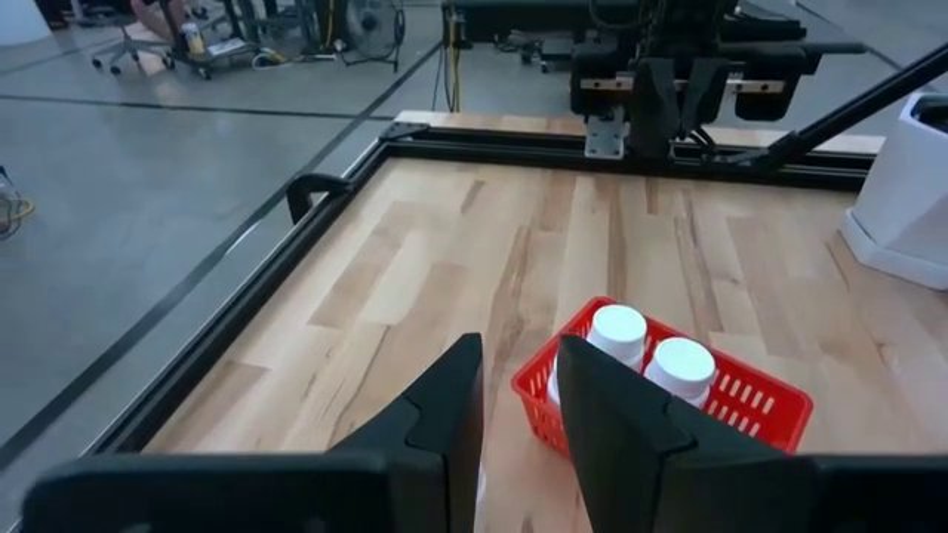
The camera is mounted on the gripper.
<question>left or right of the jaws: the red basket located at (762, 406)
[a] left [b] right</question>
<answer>b</answer>
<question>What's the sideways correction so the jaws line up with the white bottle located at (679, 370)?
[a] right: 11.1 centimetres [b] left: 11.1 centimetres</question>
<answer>a</answer>
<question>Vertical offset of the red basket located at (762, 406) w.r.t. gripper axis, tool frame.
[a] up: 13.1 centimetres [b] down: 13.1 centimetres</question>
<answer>b</answer>
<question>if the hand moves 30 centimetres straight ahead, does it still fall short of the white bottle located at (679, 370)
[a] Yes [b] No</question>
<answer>b</answer>
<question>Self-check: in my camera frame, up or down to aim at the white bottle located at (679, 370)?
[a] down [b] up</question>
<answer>a</answer>
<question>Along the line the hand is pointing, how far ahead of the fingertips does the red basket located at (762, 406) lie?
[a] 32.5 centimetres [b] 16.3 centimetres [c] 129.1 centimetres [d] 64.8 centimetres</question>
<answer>b</answer>
